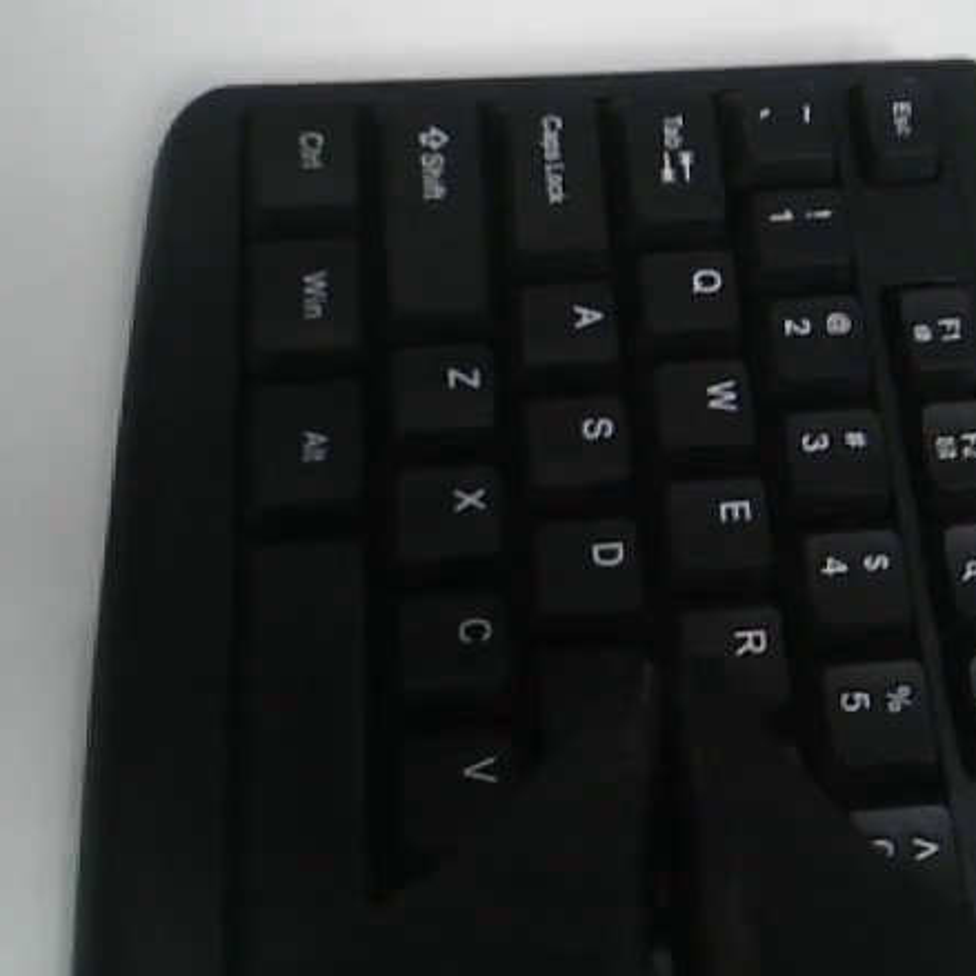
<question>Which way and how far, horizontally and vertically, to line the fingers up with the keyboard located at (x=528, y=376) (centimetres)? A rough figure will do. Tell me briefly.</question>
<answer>I'd say 2 cm to the left and 3 cm up.</answer>
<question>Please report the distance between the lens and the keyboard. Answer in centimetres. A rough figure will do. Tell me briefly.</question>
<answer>Its depth is about 16 cm.</answer>
